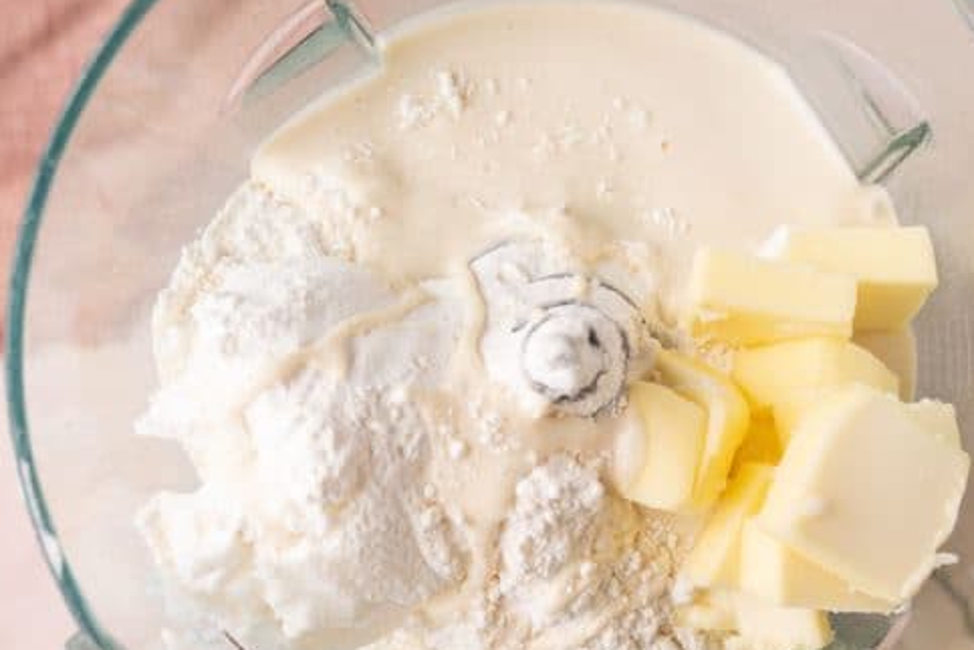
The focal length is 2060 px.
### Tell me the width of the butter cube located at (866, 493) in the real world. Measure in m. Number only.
0.041

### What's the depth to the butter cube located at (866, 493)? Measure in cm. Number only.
40.8

